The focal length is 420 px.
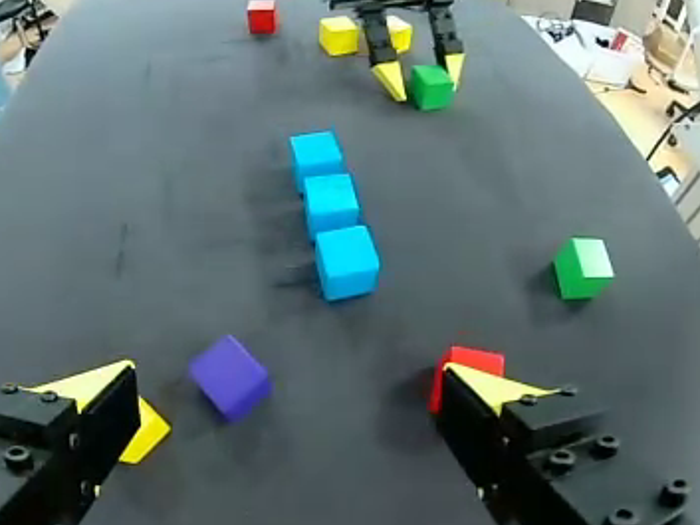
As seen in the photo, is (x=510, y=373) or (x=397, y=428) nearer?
(x=397, y=428)

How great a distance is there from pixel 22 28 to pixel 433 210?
2705 mm

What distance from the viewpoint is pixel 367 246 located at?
0.24 m

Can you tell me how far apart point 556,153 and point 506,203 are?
0.312 ft

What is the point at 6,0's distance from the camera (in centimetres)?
137.3

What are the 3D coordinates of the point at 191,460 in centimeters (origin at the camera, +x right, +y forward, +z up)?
(-8.0, 19.3, -10.8)

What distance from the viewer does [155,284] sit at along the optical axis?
0.24 metres

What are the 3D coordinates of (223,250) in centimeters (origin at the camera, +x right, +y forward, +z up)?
(-8.2, 26.3, 0.7)

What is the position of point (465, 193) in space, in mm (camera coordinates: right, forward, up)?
(88, 307, 51)

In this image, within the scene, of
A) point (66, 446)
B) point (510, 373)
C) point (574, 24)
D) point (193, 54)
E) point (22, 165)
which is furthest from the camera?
point (574, 24)

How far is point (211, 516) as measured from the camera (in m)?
0.18

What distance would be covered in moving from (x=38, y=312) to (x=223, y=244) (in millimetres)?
139

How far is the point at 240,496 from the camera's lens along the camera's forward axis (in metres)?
0.19

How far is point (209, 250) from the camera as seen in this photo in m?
0.26

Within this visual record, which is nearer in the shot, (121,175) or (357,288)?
(357,288)

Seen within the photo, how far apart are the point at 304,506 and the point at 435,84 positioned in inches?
12.96

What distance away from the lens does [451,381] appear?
0.341ft

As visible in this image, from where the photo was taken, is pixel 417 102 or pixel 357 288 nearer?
pixel 357 288

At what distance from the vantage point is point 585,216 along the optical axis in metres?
0.31

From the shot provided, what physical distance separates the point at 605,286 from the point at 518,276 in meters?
0.07

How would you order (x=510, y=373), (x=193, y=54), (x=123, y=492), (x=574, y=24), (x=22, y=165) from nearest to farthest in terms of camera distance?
1. (x=123, y=492)
2. (x=510, y=373)
3. (x=22, y=165)
4. (x=193, y=54)
5. (x=574, y=24)

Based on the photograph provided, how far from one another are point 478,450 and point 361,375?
5.77 inches

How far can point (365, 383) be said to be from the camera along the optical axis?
8.96 inches
